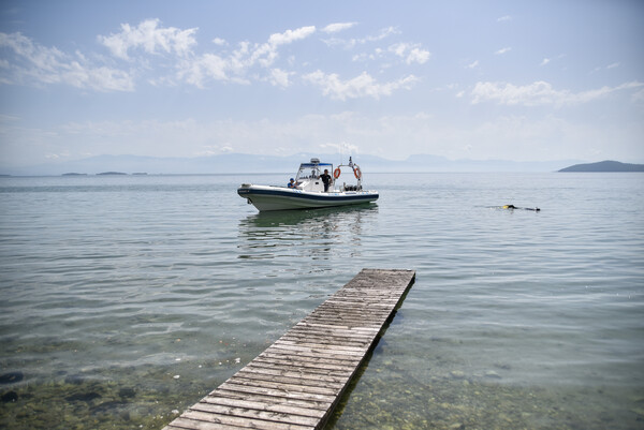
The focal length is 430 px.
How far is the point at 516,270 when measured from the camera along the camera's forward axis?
39.3 ft

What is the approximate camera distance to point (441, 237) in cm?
1838

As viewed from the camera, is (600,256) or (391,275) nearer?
(391,275)

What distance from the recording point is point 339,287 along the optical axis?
34.0 feet

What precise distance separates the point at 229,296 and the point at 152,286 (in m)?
2.20

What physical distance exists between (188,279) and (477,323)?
7066mm

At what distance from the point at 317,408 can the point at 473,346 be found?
338cm

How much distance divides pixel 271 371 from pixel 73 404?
2.39m

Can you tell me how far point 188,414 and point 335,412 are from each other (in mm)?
1689

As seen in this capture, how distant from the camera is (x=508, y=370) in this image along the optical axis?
19.8 ft

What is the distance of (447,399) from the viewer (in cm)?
532

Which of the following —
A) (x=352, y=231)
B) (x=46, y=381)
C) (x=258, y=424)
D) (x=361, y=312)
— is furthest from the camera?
(x=352, y=231)

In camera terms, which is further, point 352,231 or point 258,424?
point 352,231

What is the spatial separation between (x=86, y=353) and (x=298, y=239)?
11618 mm

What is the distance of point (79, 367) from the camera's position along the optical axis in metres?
6.12

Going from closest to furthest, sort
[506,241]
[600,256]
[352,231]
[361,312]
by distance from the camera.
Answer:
[361,312], [600,256], [506,241], [352,231]

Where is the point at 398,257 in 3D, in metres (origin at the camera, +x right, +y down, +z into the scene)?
(2.56, 1.43, 14.32)

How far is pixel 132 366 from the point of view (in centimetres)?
615

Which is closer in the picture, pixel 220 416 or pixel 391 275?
pixel 220 416

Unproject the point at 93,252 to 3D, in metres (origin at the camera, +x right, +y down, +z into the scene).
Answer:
(-7.92, 1.31, 14.89)

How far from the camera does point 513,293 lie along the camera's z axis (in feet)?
32.0

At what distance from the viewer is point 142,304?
8969mm

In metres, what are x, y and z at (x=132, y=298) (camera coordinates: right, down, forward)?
(-4.13, 1.83, 9.35)
